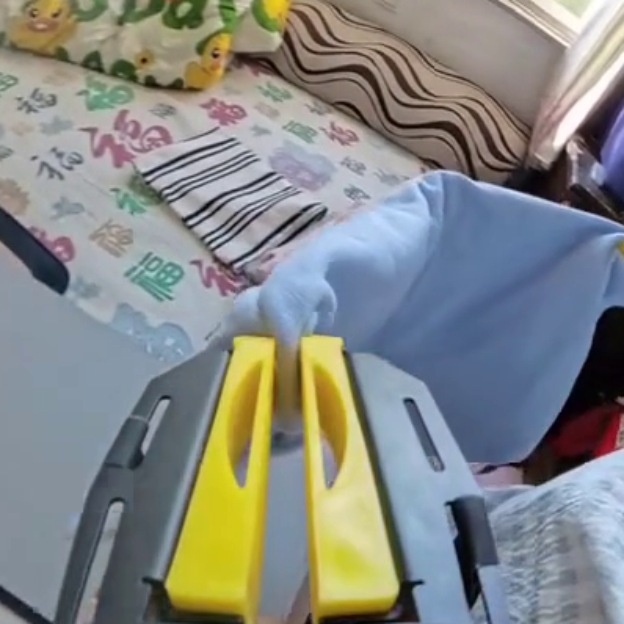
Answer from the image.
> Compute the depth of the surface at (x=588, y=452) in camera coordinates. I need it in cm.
110.6 cm
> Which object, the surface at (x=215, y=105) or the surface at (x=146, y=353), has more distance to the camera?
the surface at (x=215, y=105)
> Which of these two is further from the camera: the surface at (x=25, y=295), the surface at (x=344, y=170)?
the surface at (x=344, y=170)
